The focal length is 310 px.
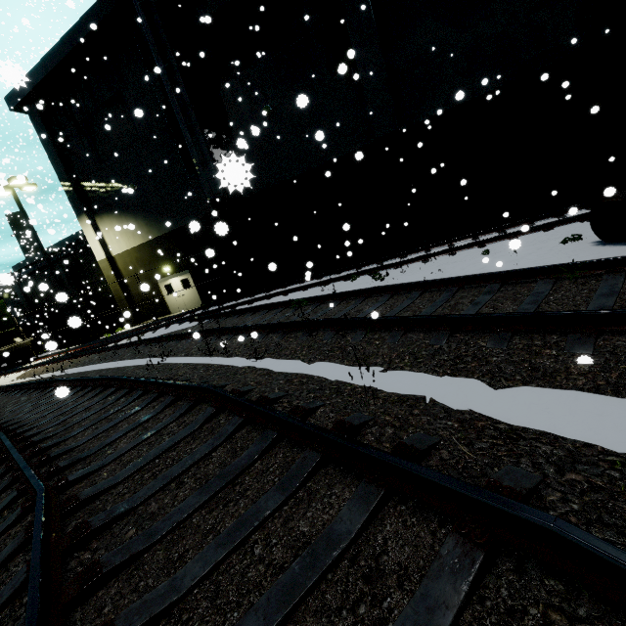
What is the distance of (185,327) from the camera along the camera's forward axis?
42.9ft

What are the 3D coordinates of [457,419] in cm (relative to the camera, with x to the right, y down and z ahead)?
(131, 96, 285)

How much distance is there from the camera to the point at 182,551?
235 cm

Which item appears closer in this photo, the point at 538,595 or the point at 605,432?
the point at 538,595

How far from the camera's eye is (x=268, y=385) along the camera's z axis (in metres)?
4.77

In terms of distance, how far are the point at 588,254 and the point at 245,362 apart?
7.22m

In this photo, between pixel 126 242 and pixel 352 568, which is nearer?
pixel 352 568

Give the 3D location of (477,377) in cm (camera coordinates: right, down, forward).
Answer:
(179, 70, 341)

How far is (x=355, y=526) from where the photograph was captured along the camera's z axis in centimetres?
203

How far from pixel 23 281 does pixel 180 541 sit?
38014 mm

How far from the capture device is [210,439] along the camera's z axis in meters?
3.69

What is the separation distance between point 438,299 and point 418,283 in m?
0.96

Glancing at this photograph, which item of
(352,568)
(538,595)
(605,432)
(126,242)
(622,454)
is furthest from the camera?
(126,242)

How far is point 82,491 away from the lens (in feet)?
11.1

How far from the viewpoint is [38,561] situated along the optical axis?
2.30 m

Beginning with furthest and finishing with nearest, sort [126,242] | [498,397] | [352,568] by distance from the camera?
1. [126,242]
2. [498,397]
3. [352,568]

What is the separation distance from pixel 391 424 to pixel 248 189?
1613cm

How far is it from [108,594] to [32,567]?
61cm

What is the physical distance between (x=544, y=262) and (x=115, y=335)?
18978 mm

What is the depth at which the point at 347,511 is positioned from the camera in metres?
2.15

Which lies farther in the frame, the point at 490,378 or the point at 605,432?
the point at 490,378

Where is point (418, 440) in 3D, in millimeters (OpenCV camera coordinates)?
(861, 1046, 2564)

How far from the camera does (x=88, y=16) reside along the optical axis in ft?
51.0
